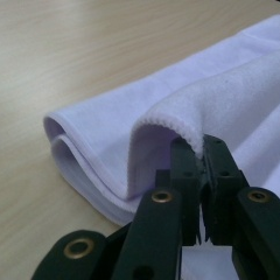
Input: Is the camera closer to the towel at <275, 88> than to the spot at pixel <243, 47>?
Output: Yep.
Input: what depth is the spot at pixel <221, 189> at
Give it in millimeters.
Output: 72 mm.
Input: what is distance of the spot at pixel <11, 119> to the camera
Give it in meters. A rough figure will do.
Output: 0.24 m.
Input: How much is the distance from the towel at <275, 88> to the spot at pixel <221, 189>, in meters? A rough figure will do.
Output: 0.14 m.
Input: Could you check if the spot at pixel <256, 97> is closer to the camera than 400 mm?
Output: Yep.
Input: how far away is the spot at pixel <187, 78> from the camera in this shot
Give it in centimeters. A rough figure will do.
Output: 26 cm.
